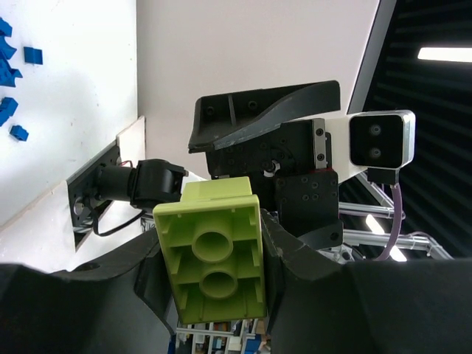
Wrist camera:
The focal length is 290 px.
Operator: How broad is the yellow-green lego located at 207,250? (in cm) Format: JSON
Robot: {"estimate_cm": 3.3}
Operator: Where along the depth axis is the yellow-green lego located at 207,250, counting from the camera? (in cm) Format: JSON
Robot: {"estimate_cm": 10.2}
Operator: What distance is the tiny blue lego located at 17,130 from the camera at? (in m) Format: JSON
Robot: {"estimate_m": 0.292}
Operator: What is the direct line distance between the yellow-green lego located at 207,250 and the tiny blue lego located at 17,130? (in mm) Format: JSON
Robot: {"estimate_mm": 297}
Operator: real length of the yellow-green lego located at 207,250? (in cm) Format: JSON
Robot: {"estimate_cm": 5.6}
